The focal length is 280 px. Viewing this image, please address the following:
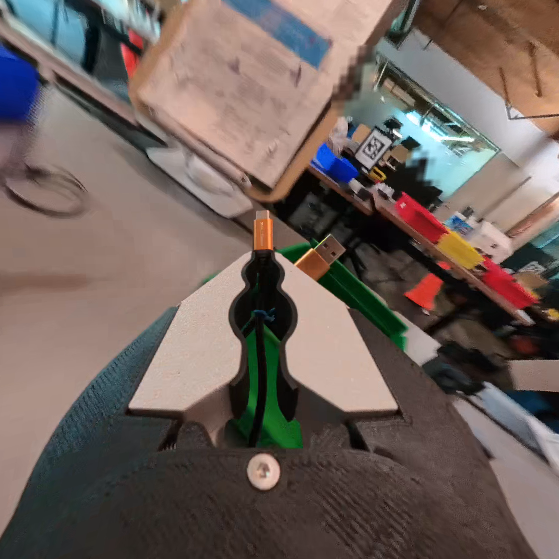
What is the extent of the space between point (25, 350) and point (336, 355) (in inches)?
10.52

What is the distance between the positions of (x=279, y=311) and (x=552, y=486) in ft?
2.85

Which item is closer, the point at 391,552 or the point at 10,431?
the point at 391,552

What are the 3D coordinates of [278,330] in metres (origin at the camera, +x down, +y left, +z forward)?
(0.059, 0.001, 0.321)

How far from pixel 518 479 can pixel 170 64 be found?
99.4cm

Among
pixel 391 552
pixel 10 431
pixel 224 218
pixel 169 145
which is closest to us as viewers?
pixel 391 552

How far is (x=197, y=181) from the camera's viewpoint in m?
0.60

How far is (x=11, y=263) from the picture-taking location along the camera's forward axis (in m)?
0.26

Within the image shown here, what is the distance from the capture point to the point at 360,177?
8.526 ft

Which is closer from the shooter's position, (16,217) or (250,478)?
(250,478)

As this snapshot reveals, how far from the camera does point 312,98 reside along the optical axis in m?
0.50

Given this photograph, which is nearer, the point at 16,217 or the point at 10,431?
the point at 10,431

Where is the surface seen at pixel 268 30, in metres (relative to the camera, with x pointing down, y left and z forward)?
(-0.436, 0.021, 0.482)

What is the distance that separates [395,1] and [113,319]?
28.10 inches

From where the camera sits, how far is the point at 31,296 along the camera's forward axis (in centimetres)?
24.6

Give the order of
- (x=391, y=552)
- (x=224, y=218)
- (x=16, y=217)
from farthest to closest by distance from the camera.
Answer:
(x=224, y=218)
(x=16, y=217)
(x=391, y=552)

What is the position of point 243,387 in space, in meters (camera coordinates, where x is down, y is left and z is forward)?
(0.029, 0.010, 0.074)

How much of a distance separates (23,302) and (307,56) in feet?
1.85

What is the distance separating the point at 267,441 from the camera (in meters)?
0.25

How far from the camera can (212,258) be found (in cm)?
45.3

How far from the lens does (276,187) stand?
513 millimetres

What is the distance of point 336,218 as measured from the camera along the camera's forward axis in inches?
81.17

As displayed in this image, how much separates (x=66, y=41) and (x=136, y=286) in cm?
417.3
